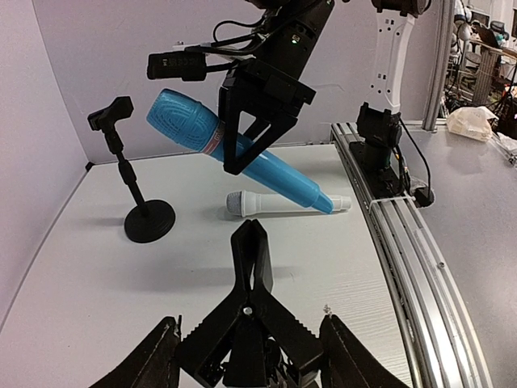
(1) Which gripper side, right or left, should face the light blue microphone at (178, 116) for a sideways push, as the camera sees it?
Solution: left
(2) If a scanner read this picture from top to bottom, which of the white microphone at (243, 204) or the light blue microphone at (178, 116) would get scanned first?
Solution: the light blue microphone
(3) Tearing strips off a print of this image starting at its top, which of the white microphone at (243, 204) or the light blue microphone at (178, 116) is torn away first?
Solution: the light blue microphone
